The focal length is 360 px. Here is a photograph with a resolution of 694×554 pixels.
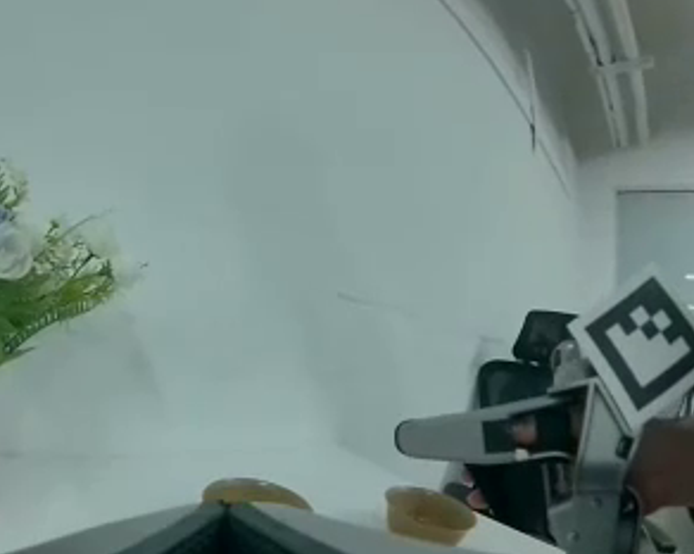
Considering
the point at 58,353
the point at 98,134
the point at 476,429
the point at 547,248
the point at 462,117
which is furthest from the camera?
the point at 547,248

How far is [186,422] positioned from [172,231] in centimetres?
29.3

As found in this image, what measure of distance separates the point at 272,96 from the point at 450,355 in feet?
2.82

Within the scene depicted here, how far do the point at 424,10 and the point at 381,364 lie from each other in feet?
3.56

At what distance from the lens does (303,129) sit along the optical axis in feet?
2.17

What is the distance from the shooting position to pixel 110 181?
1.314ft

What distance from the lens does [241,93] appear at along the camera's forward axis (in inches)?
22.11

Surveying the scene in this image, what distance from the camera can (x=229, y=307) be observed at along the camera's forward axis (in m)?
0.54

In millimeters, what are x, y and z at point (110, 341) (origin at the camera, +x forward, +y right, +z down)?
(397, -308, 82)

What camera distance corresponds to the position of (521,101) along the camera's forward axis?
175.4cm

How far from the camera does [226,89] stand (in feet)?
1.77

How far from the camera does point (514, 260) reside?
5.028 ft

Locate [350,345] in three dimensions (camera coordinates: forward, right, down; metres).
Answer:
(0.756, 0.011, 0.143)

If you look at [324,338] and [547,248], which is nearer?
[324,338]

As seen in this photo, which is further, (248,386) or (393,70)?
(393,70)

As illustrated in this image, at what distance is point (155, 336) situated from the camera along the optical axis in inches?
17.56

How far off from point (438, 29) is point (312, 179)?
86.7 cm

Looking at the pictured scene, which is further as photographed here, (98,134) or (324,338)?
(324,338)

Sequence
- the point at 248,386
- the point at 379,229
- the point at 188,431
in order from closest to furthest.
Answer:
1. the point at 188,431
2. the point at 248,386
3. the point at 379,229

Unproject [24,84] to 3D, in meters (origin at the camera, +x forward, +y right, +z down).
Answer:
(0.310, -0.379, -0.268)

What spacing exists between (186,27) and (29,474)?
0.69m

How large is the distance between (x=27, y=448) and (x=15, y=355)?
7.73 inches

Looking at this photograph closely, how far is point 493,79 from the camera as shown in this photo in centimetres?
146.0
